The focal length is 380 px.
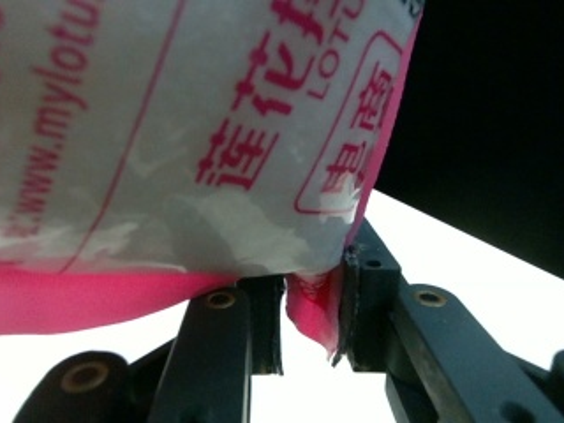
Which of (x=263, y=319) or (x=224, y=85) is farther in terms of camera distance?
(x=263, y=319)

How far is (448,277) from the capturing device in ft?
0.772

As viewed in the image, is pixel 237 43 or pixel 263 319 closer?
pixel 237 43

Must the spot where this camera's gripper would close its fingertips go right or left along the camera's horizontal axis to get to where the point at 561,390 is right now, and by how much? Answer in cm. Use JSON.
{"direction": "right", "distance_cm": 3.4}

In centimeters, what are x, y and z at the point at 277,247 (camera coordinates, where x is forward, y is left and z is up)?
(6.6, 0.1, -0.6)

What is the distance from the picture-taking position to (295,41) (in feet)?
0.148

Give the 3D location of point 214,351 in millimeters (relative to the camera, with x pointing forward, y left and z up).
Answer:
(57, 10, -21)

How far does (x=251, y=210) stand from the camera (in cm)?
5.8

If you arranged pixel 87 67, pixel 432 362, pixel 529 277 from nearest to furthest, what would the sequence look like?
pixel 87 67 → pixel 432 362 → pixel 529 277

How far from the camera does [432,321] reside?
0.066m

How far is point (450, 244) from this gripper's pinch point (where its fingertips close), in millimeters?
191

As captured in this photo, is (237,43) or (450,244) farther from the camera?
(450,244)

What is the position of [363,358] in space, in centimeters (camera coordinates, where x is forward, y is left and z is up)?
(8.2, -1.7, -3.2)

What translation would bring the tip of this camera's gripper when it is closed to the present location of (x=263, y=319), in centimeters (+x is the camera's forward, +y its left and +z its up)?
(-3.5, 1.0, -1.5)

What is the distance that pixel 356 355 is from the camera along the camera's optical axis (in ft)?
0.269

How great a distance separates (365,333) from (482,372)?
0.028 m

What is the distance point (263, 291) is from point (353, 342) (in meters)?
0.022

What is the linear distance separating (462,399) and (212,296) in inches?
1.68

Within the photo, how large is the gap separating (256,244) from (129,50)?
0.035 metres

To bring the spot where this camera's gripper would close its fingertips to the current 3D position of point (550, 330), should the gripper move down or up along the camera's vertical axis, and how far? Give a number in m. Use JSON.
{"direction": "down", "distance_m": 0.056}

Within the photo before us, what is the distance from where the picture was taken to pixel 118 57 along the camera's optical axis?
0.122 feet

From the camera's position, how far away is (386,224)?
0.907 feet

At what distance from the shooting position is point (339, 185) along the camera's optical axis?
2.51 inches

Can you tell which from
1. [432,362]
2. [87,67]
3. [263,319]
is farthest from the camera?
[263,319]

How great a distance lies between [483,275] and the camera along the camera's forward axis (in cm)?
24.3

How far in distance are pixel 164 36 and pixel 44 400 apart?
0.158 ft

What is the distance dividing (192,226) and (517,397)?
0.049 m
